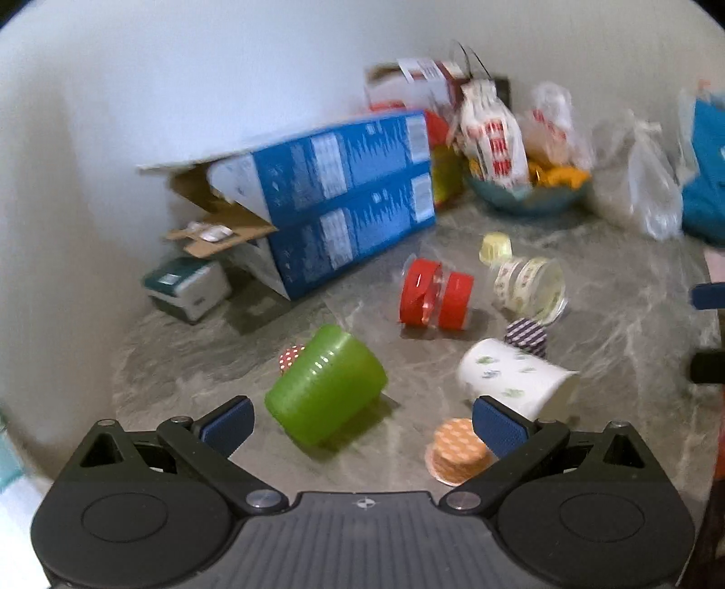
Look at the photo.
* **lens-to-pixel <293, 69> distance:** 54.6 centimeters.
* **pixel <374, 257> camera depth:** 50.7 centimeters.
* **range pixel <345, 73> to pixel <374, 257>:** 49.5 centimeters.
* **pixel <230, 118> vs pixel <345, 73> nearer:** Pixel <230, 118>.
